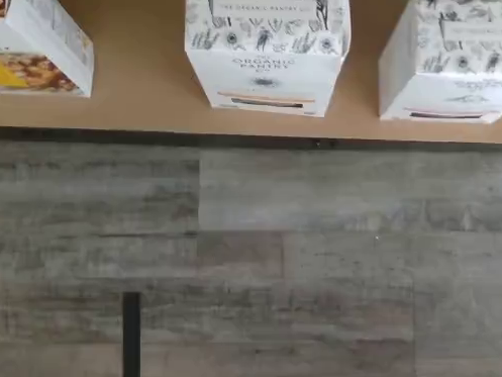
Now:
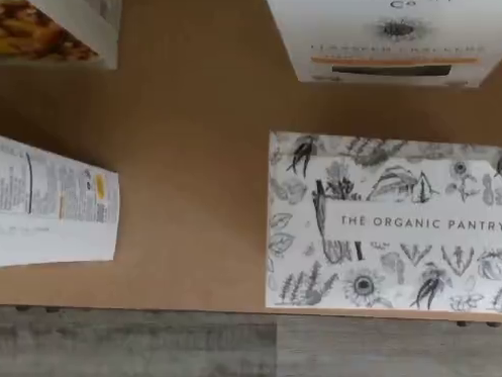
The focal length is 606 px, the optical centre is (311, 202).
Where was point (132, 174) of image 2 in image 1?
[102, 48]
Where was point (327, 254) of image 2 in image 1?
[214, 23]
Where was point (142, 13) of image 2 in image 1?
out of view
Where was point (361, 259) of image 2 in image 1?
[230, 25]
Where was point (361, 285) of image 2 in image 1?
[230, 38]
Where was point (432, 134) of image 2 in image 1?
hidden
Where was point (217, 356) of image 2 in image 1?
[158, 180]
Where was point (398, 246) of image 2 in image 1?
[248, 19]
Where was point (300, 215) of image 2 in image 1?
[201, 4]
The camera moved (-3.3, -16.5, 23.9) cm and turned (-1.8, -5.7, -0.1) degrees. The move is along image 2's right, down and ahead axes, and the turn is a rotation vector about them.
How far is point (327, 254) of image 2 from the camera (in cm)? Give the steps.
In image 1: (214, 23)
Lens distortion: small
Corrected for the turn = (214, 23) rotated by (1.8, 5.7, 0.1) degrees = (275, 4)
Shift in y = 4 - 254 = -250 px
Pixels from centre = 4 - 202 = -198 px
Depth = (focal length · move down - pixels from centre · move ahead) / shift = (606 · (-16.5) - (-198) · 23.9) / (-250) = (-9999 - (-4732.2)) / (-250) = -5266.8 / (-250) = 21.1 cm
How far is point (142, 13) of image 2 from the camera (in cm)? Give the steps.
In image 1: out of view, so can't triangulate
Estimated depth ≈ 41.5 cm
